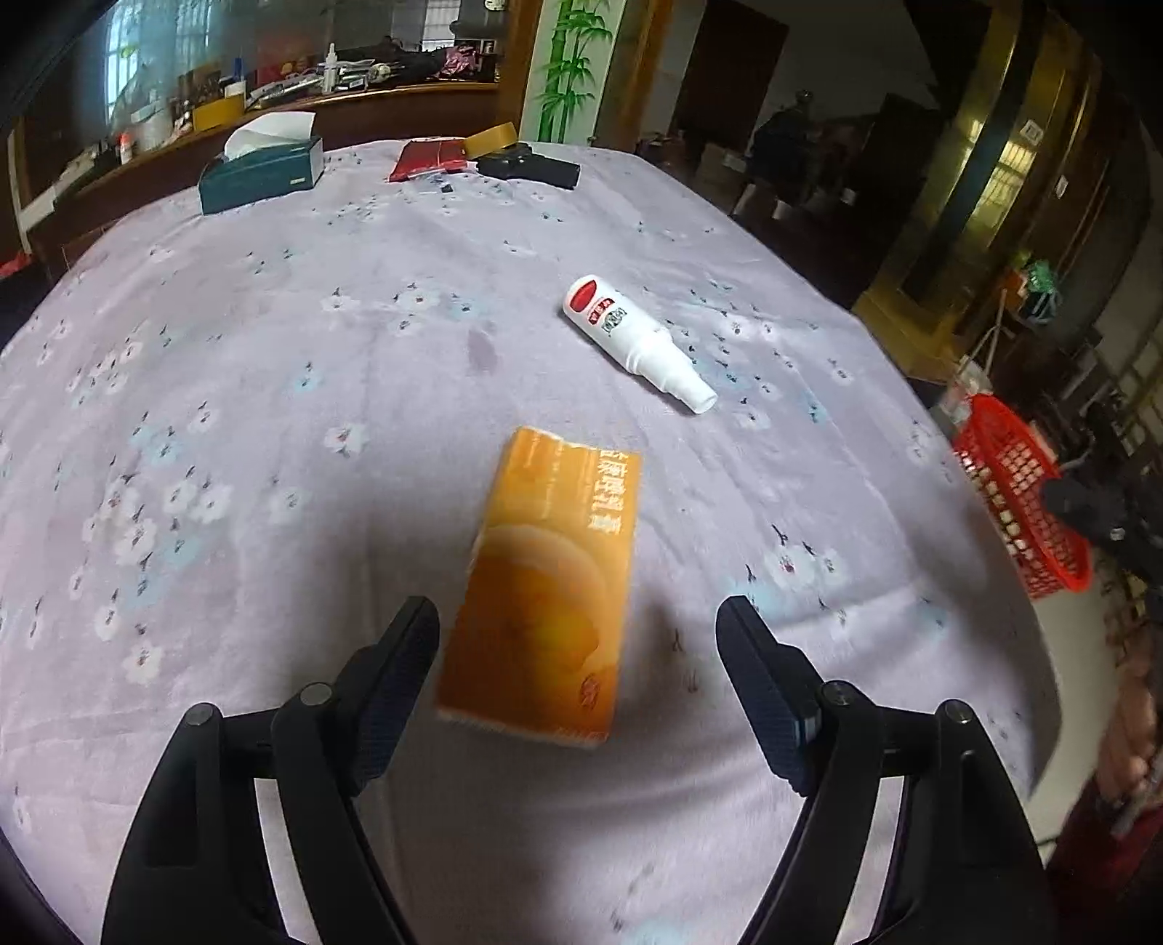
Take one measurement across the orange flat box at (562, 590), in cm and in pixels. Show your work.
True size ≈ 4.8 cm
Edge pixels: (469, 569), (628, 605)
Apparent size = √((628 - 469)² + (605 - 569)²) = 163 px
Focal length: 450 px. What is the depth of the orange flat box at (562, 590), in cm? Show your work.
Depth = focal length · true size / apparent size = 450 · 4.8 / 163 = 13.3 cm
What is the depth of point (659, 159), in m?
3.377
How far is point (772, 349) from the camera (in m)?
0.271
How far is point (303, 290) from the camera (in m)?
0.231
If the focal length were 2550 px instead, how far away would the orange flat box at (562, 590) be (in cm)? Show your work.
Depth = focal length · true size / apparent size = 2550 · 4.8 / 163 = 75.1 cm
